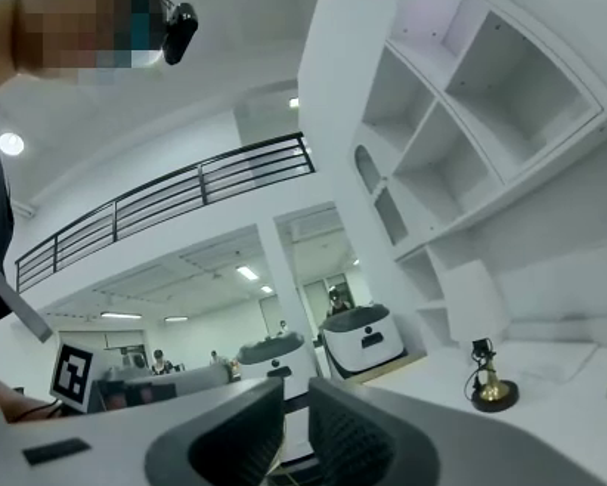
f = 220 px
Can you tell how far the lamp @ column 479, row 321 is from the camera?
That's 0.43 metres.
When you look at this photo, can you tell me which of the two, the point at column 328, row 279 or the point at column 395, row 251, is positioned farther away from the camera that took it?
The point at column 328, row 279 is the farther one.
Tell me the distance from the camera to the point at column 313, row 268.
The depth is 4.29 metres.
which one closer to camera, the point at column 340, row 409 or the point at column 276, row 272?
Looks like the point at column 340, row 409.
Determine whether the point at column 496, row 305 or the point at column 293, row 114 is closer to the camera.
That would be the point at column 496, row 305.
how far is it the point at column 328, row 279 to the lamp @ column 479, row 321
Roughly 4.21 metres in a straight line.
